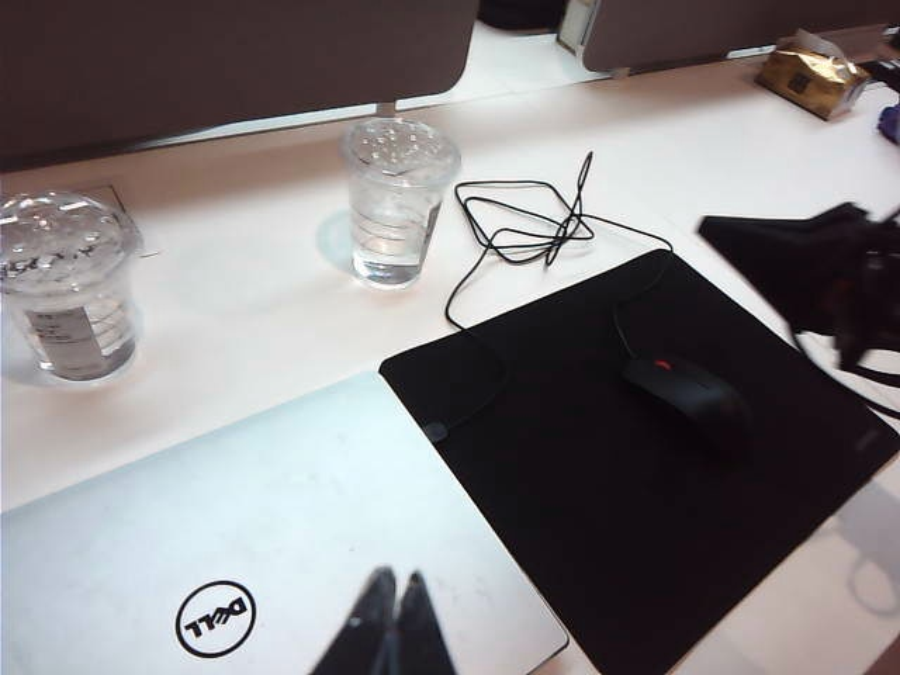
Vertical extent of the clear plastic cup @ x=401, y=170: 123 mm
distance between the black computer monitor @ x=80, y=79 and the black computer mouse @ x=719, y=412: 599 mm
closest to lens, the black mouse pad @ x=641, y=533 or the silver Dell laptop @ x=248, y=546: the silver Dell laptop
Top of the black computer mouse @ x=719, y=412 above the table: 34 mm
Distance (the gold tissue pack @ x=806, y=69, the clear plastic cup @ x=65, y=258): 1042 mm
